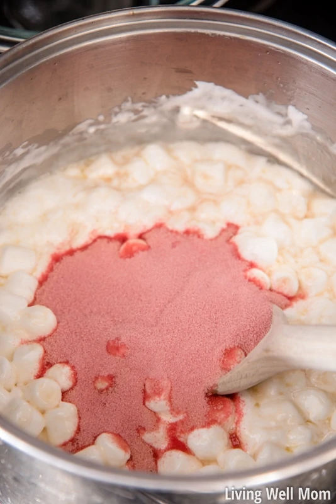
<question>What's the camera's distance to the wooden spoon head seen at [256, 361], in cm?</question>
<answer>32.5 cm</answer>
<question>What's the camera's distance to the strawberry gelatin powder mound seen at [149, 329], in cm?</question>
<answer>34.7 cm</answer>
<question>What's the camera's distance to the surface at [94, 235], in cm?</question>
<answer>38.4 cm</answer>
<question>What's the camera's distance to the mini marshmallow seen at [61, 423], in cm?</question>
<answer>32.2 cm</answer>
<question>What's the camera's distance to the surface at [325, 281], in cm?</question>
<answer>37.2 cm</answer>
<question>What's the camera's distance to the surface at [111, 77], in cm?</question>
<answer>39.4 cm</answer>
